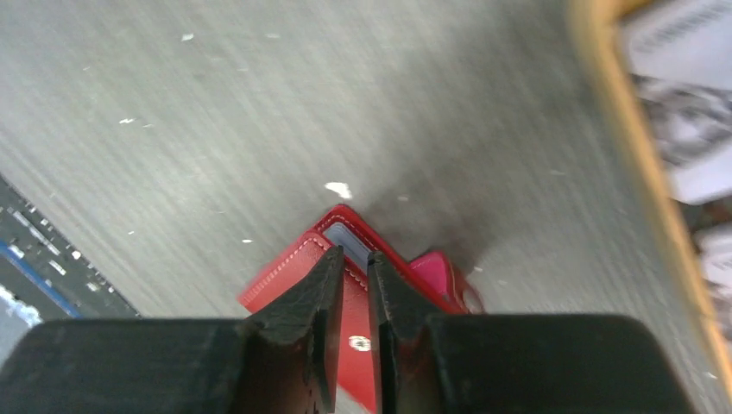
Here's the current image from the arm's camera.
**If the robot moves its gripper to the right, does the gripper move toward the white VIP credit card located at (677, 34)? (Y/N)**
Y.

**Should the gripper move to the right or to the left in order to line up with the tan tray located at (616, 86)?**
Right.

**Would a 0.02 metres advance of the gripper leave its fingertips short of the spot where they're even with the tan tray located at (616, 86)? (Y/N)**
N.

